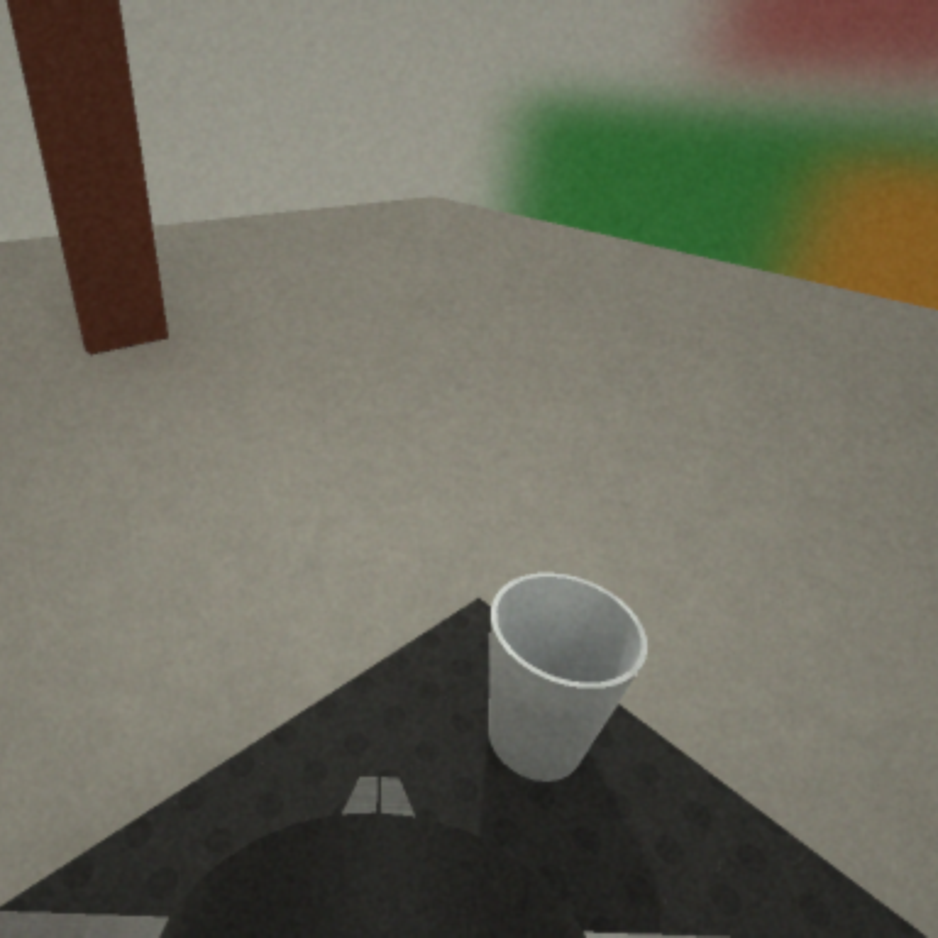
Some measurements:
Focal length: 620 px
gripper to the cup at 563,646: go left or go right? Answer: Confirmed: right.
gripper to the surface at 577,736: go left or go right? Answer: Confirmed: right.
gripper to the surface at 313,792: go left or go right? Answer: Confirmed: left.
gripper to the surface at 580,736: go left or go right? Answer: Confirmed: right.
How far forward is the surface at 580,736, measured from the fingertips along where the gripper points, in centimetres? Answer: 17.0 centimetres forward.
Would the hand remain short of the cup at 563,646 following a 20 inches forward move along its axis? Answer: No.
